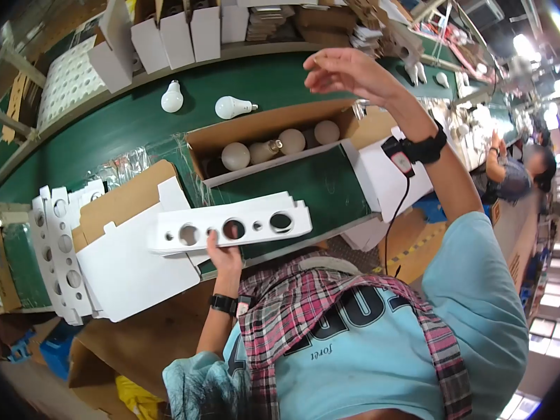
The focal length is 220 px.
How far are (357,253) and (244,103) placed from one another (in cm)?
126.0

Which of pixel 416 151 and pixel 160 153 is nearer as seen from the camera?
pixel 416 151

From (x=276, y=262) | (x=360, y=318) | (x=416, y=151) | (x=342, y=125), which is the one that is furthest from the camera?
(x=276, y=262)

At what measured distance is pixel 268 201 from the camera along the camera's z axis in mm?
531

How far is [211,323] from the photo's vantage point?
0.382 m

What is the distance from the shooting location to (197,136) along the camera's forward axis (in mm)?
354

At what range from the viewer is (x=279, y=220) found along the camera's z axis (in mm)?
523

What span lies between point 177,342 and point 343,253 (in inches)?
47.03

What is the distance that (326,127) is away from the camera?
0.497 metres

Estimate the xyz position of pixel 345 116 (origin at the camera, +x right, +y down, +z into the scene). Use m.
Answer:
(0.161, -0.228, 0.475)

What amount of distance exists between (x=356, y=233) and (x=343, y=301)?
1.176 metres

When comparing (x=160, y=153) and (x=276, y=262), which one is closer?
(x=160, y=153)

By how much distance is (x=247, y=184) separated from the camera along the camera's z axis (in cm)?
58.1

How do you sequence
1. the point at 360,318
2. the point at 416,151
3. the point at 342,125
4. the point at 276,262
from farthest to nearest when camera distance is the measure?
the point at 276,262 > the point at 342,125 > the point at 416,151 > the point at 360,318

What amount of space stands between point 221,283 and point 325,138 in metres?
0.417

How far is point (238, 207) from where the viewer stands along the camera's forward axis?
20.68 inches

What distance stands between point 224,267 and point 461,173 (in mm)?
474

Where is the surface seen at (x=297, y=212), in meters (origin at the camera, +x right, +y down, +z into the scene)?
(0.042, 0.006, 0.518)

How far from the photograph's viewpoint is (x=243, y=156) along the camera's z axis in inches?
18.46

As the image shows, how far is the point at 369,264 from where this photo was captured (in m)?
1.463

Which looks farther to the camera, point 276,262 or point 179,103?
point 276,262

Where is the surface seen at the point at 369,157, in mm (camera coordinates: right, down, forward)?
(263, -153, 577)

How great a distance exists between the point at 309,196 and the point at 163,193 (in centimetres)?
40.8
